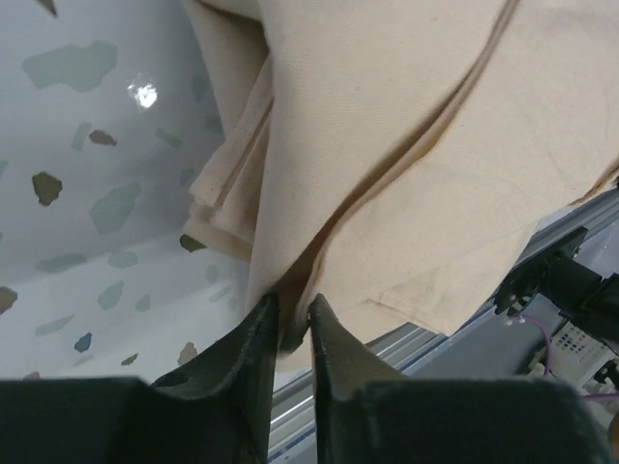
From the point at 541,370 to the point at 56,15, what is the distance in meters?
1.12

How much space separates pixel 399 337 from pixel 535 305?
1.309 ft

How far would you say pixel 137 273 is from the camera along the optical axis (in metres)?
0.17

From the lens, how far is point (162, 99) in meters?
0.14

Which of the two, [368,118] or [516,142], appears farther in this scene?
[516,142]

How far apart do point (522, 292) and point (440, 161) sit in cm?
44.1

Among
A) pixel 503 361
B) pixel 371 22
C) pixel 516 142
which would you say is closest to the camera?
pixel 371 22

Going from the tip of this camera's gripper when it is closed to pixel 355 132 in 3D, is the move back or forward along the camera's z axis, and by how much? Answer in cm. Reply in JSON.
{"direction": "back", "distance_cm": 3.5}

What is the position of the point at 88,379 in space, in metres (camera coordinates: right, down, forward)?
(-0.021, 0.013, 0.034)

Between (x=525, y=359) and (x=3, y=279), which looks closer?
(x=3, y=279)

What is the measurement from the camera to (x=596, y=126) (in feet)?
0.68

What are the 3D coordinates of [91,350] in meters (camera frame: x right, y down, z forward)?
(-0.106, 0.054, 0.176)

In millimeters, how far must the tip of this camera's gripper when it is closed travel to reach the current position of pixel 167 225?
65

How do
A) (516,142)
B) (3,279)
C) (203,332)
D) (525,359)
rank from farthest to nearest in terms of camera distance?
(525,359), (203,332), (516,142), (3,279)

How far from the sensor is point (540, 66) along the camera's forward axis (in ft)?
0.49

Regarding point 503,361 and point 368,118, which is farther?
point 503,361

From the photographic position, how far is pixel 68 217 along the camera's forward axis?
138 millimetres

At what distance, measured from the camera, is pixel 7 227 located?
12.9 centimetres

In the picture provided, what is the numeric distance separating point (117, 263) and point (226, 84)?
0.09 metres

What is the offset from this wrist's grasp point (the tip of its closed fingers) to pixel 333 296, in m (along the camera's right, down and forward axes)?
(0.016, 0.001, 0.012)

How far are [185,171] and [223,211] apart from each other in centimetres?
4.3

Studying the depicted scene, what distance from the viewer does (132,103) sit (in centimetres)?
13.1

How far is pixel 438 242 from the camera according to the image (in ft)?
0.59

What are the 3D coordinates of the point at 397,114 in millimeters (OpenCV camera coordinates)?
(26, -38, 119)

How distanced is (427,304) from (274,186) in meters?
0.13

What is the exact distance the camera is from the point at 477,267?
9.14 inches

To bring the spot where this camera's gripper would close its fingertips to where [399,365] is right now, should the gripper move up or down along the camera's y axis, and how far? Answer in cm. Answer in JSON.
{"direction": "down", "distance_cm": 12.3}
